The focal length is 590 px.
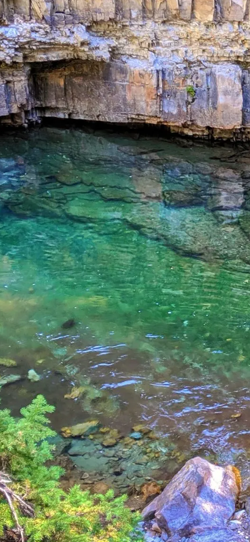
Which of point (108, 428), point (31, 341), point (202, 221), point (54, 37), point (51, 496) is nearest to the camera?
point (51, 496)

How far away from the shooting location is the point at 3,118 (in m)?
17.0

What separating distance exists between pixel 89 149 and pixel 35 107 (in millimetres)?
2701

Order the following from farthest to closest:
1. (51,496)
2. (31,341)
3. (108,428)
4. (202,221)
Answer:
(202,221) > (31,341) > (108,428) > (51,496)

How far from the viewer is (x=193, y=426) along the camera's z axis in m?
7.14

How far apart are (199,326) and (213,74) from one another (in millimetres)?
8503

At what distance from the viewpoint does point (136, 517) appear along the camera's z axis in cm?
431

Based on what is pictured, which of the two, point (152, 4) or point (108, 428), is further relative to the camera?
point (152, 4)

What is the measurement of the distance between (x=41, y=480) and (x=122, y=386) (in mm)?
4016

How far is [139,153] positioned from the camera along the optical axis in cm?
1559

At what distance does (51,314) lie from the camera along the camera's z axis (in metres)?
9.70

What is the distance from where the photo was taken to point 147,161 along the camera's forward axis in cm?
1510

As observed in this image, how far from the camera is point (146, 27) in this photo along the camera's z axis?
627 inches

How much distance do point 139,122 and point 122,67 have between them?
146 cm

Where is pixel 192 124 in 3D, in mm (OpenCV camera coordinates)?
(1749, -3804, 16059)

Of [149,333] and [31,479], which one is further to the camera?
[149,333]

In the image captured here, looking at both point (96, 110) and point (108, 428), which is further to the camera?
point (96, 110)

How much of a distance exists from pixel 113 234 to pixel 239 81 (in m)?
5.91

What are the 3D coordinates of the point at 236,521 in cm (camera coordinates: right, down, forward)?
(108, 242, 562)

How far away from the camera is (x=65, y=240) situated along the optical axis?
1203 centimetres

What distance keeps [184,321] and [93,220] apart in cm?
396

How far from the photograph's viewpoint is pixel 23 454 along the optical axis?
397cm

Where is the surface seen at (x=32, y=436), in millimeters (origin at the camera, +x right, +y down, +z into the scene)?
(-628, 1127, 3946)
